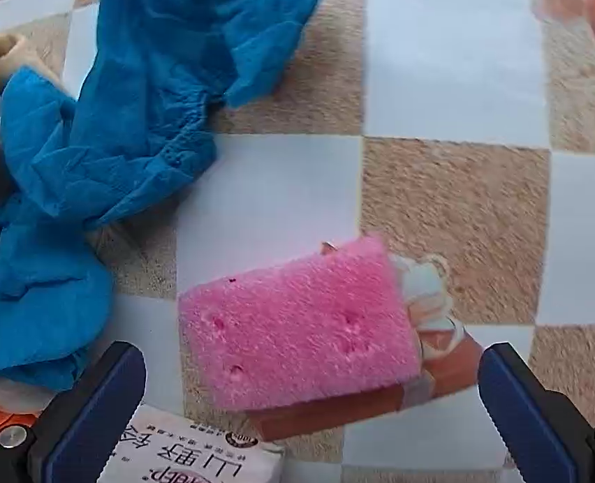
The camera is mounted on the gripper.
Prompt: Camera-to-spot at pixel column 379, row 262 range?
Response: Roughly 12 centimetres

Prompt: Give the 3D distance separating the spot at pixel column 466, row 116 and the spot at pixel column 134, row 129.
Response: Roughly 11 centimetres

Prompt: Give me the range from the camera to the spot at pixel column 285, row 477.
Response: Roughly 16 centimetres

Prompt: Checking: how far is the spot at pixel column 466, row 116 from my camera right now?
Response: Roughly 13 centimetres

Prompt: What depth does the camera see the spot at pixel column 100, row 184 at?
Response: Roughly 13 centimetres

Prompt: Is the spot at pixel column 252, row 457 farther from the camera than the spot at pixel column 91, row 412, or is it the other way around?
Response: The spot at pixel column 252, row 457

